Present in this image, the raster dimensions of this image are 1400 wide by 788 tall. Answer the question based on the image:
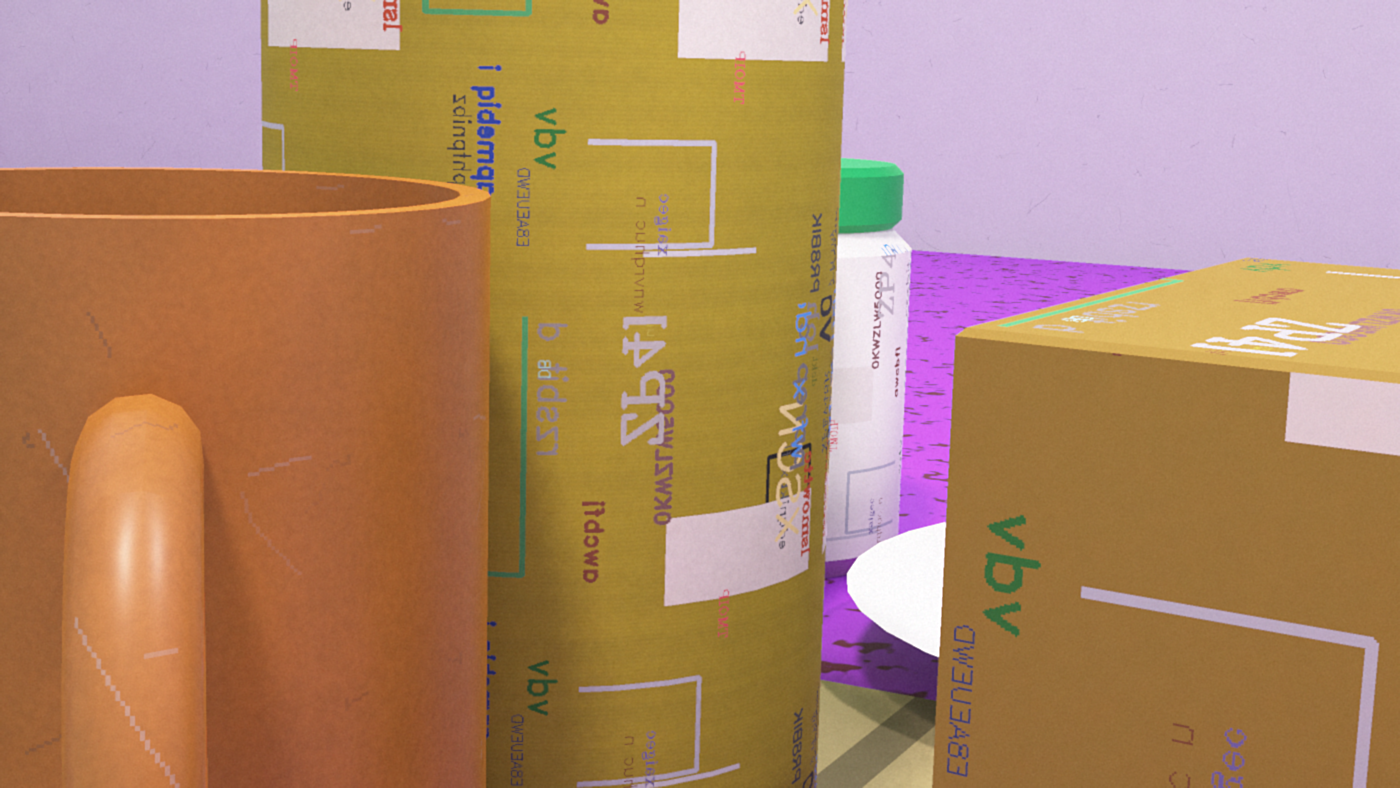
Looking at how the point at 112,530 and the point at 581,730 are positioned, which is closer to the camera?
the point at 112,530

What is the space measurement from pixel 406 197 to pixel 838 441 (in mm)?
247

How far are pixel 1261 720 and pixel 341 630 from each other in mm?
82

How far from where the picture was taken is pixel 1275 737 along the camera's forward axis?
169mm

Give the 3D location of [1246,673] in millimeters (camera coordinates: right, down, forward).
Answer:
(48, 24, 169)

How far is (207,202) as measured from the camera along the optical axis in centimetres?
22.3

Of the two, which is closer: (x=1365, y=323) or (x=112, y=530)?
(x=112, y=530)

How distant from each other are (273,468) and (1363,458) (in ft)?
0.304

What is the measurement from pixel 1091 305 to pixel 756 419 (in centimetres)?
5.2

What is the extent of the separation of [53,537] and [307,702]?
27 millimetres

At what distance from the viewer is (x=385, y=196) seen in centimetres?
21.6

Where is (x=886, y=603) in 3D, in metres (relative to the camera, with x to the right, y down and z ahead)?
(0.037, 0.041, 0.382)

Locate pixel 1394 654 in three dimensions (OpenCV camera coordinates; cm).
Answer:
(5.8, 2.2, 16.2)

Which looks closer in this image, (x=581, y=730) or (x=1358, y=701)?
(x=1358, y=701)

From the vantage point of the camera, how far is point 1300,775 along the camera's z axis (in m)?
0.168

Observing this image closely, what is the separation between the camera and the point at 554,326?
0.224 metres

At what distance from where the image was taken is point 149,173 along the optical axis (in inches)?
8.73

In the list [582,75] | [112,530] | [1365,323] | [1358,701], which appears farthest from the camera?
[582,75]

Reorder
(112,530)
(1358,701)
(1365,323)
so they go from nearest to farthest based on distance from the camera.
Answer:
(112,530) < (1358,701) < (1365,323)

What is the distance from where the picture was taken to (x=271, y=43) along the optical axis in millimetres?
238

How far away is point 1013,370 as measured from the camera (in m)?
0.177

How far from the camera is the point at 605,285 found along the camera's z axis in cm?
22.4

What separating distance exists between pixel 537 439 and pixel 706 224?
32 millimetres
